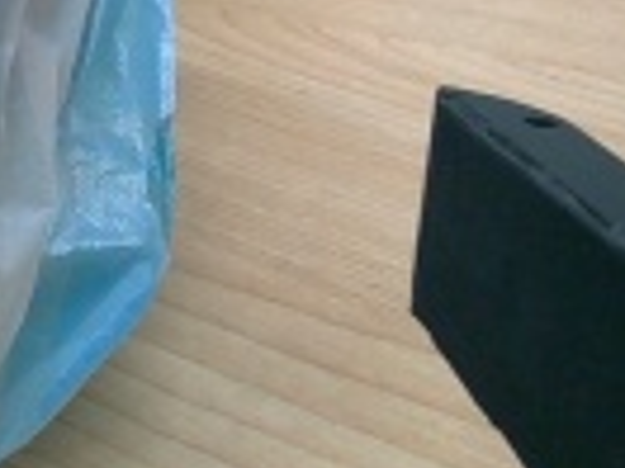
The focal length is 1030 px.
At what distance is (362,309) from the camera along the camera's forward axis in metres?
0.226

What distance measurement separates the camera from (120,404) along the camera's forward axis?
21.2 cm

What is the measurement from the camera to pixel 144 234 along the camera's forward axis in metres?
0.197

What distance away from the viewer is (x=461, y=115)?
11.2 cm

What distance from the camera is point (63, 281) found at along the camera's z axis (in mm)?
192

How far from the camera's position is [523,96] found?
27.3cm

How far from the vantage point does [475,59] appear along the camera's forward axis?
0.287 metres

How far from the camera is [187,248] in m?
0.244
